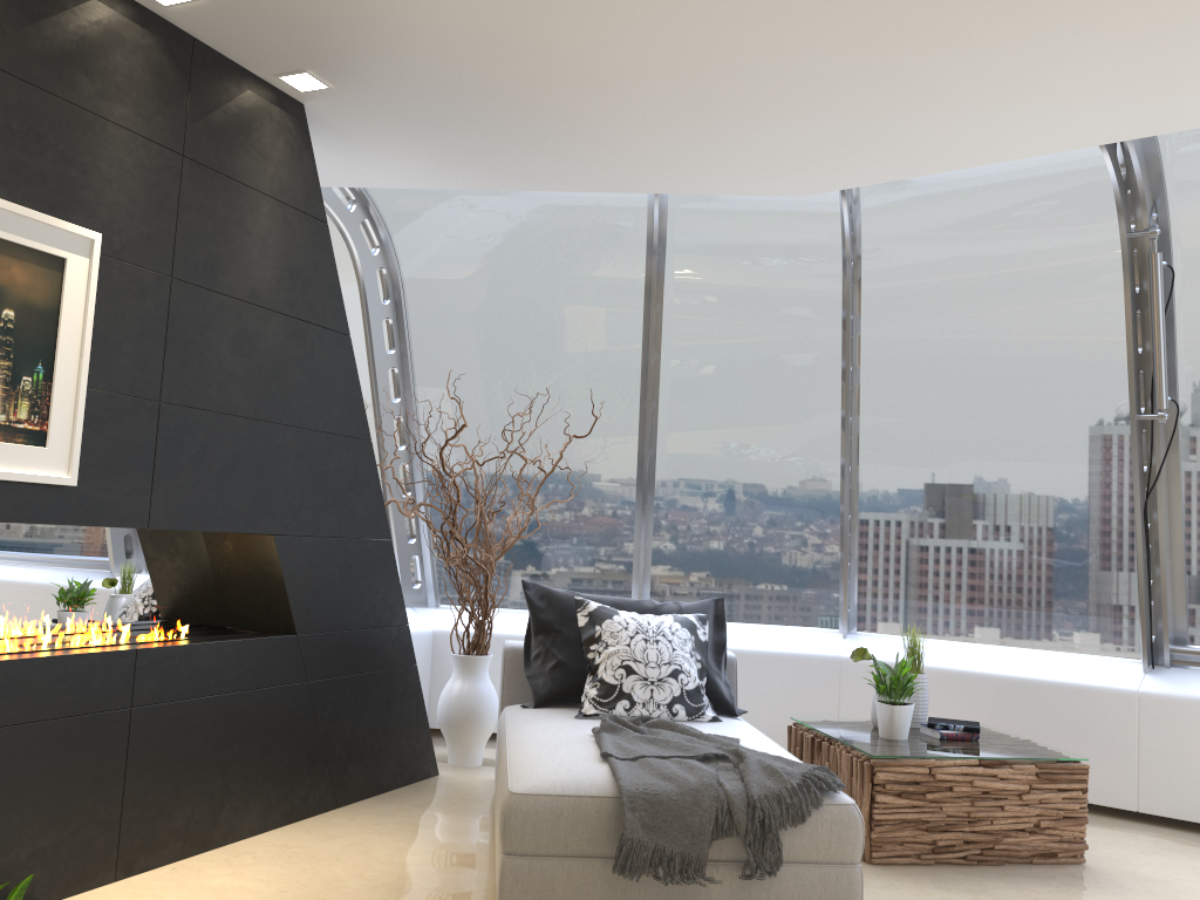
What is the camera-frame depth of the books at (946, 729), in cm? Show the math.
Opposite edges: (920, 727), (980, 733)
Actual span across the line of sight ≈ 27.0 cm
Apparent span = √((980 − 920)² + (733 − 727)²) = 60 px
Focal length ≈ 1040 px
Depth = focal length × actual span / apparent span = 1040 × 27.0 / 60 = 468.0 cm
